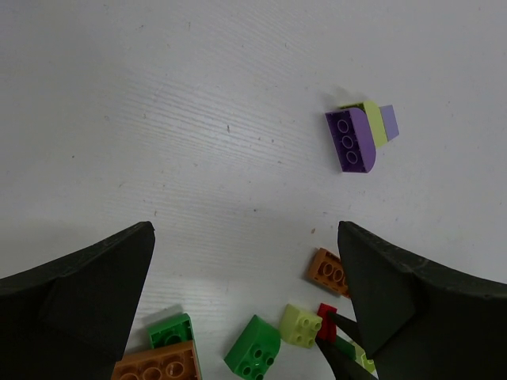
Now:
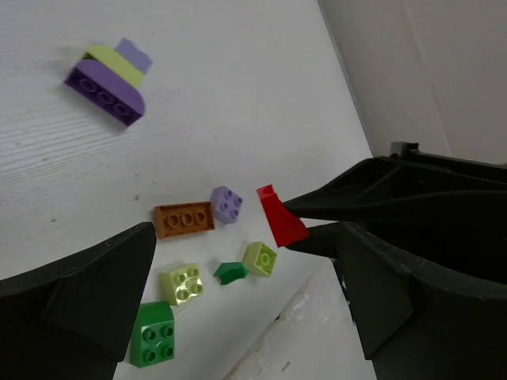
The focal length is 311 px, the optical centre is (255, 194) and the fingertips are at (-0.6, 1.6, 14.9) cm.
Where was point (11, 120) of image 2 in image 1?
[280, 122]
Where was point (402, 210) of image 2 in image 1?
out of view
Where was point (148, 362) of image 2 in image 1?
[242, 373]
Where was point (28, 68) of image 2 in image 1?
[311, 92]
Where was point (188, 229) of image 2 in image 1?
[332, 284]
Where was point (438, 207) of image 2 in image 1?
out of view
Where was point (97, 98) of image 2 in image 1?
[340, 138]
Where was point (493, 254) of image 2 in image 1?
out of view
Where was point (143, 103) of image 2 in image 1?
[374, 163]
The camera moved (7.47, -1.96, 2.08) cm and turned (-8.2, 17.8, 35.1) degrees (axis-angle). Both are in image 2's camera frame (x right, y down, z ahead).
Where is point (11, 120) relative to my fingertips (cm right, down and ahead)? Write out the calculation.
In image 1: (280, 122)
Lens distortion: small
With the camera's turn undone = (280, 122) rotated by (8.2, -17.8, -35.1) degrees = (122, 100)
Shift in x = 122 − 11 = 111 px
Pixels from centre = 122 − 255 = -133 px
Depth = (focal length × move right − pixels from centre × move ahead) ÷ shift = (311 × 7.47 − (-133) × 2.08) ÷ 111 = (2323.17 − (-276.64)) ÷ 111 = 2599.81 ÷ 111 = 23.4 cm
Right of the camera ≈ -18.7 cm
Down from the camera ≈ -5.7 cm
Offset = (right, down, depth) − fingertips = (-18.7, -5.7, 23.4) − (-0.6, 1.6, 14.9) = (-18.1, -7.3, 8.5) cm
Would closing now pinch that exact spot? no
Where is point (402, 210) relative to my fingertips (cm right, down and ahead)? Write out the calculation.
In image 1: out of view, so can't triangulate
Depth ≈ 15.5 cm
Right of the camera = (x − centre x) × depth ÷ focal length = (402 − 255) × 15.5 ÷ 311 = 7.3 cm
Down from the camera = (y − centre y) × depth ÷ focal length = (210 − 194) × 15.5 ÷ 311 = 0.8 cm
Offset = (right, down, depth) − fingertips = (7.3, 0.8, 15.5) − (-0.6, 1.6, 14.9) = (7.9, -0.8, 0.6) cm
Would closing now pinch that exact spot? no
